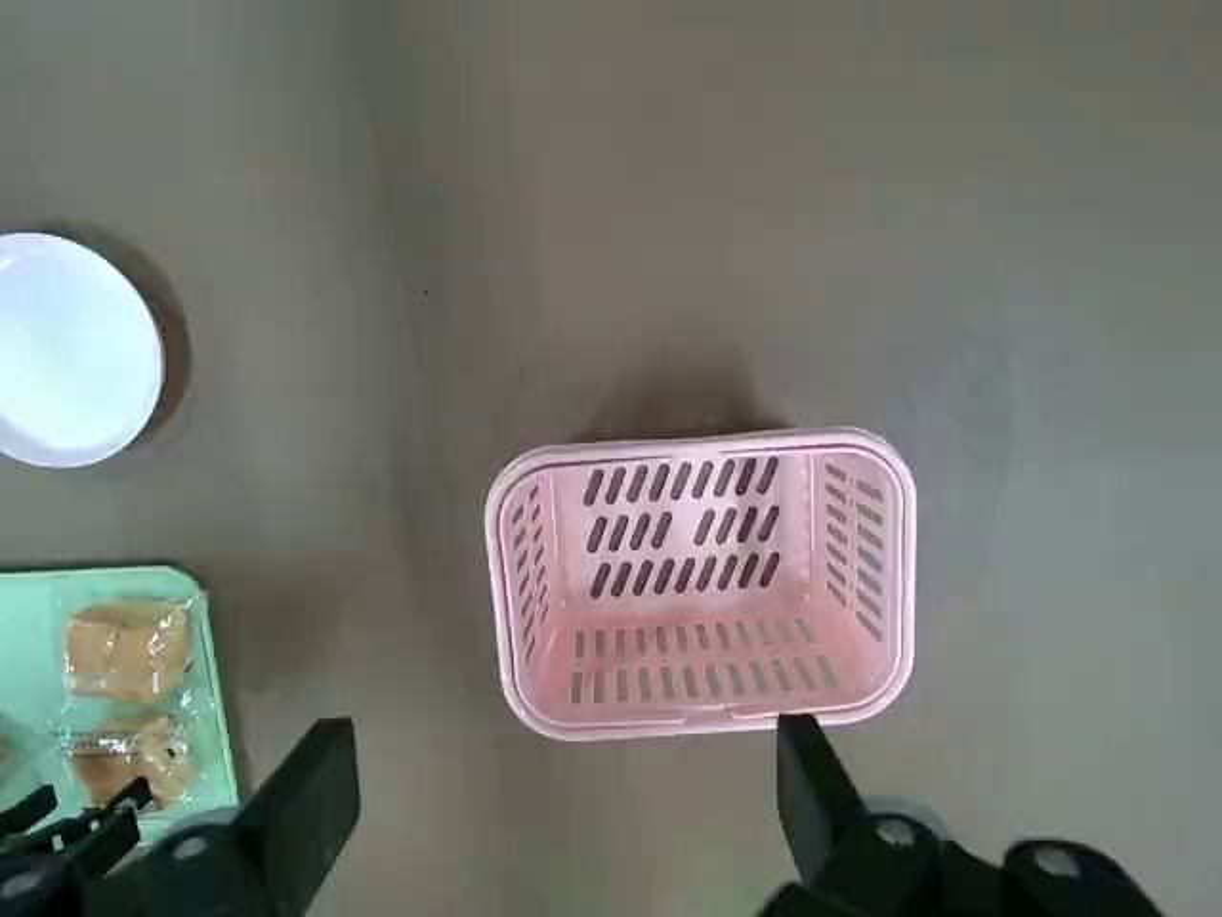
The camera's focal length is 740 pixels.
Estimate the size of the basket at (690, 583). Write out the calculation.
Actual size ≈ 26.9 cm
Edges: (496, 598), (913, 571)
Size in the image = √((913 − 496)² + (598 − 571)²) = 418 px
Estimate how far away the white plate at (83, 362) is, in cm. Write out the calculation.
Actual size ≈ 17.3 cm
Edges: (82, 247), (82, 465)
Size in the image = 465 − 247 = 218 px
Depth = focal length × actual size ÷ size in the image = 740 × 17.3 ÷ 218 = 58.7 cm
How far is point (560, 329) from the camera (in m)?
0.59
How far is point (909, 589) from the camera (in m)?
0.48
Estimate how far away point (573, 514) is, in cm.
61.6
